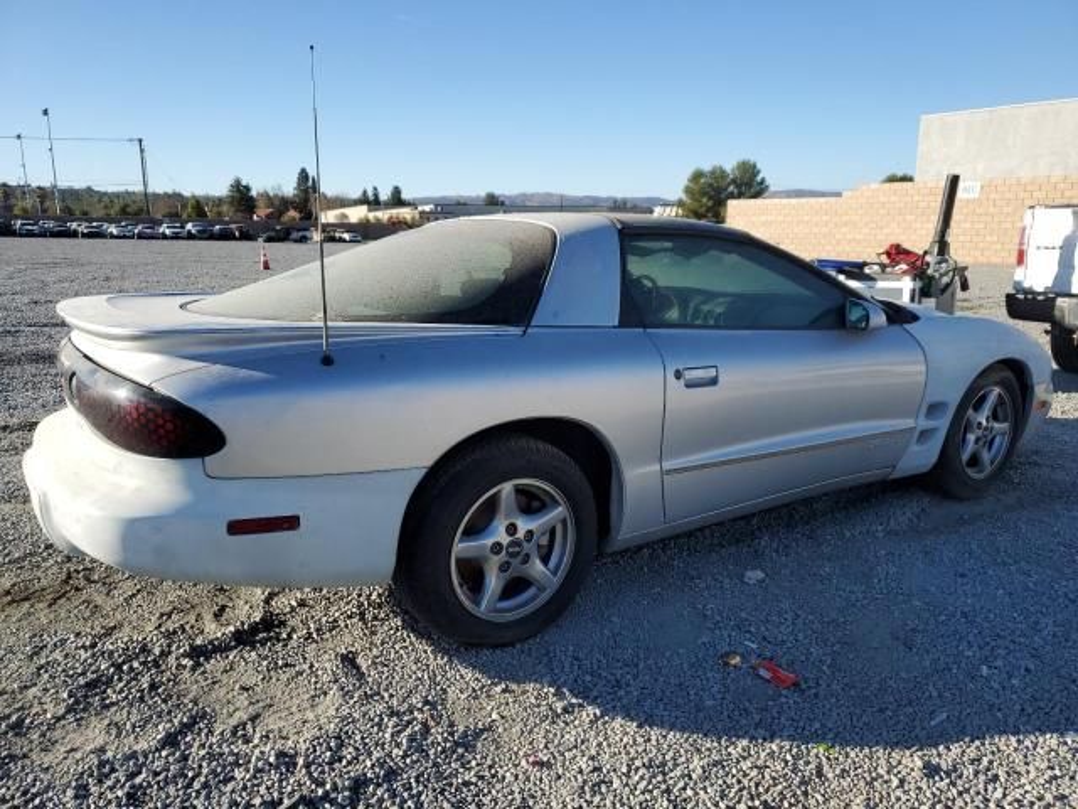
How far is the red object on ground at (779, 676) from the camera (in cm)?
270.9
